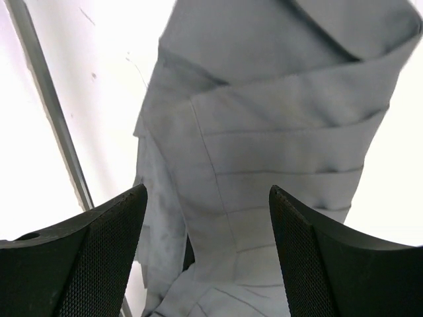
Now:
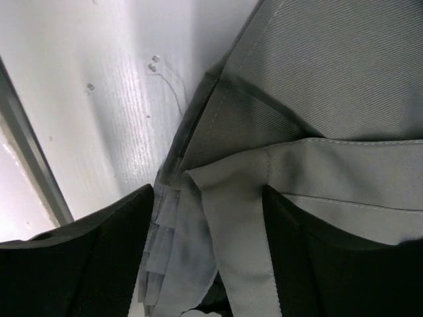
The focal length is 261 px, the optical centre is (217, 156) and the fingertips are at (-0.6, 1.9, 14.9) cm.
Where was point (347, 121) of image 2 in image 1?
[241, 70]
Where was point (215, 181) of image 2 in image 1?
[164, 131]
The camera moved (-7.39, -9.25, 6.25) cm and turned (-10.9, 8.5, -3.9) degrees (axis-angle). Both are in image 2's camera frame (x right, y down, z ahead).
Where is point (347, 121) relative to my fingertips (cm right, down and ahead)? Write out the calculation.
Match in image 1: (241, 70)
Lens distortion: small
Corrected for the turn = (241, 70) rotated by (10.9, -8.5, 3.9) degrees = (211, 12)
Disparity in x = 211 - 347 = -136 px
Pixels from centre = 211 - 217 = -6 px
Depth = (focal length * move right - pixels from centre * move ahead) / disparity = (261 * (-7.39) - (-6) * 6.25) / (-136) = (-1928.79 - (-37.5)) / (-136) = -1891.29 / (-136) = 13.9 cm
Right of the camera = (x - centre x) * depth / focal length = (347 - 217) * 13.9 / 261 = 6.9 cm
Down from the camera = (y - centre y) * depth / focal length = (121 - 156) * 13.9 / 261 = -1.9 cm
From the fingertips = (right, down, depth) - fingertips = (6.9, -1.9, 13.9) - (-0.6, 1.9, 14.9) = (7.5, -3.8, -1.0) cm
Between the fingers? no
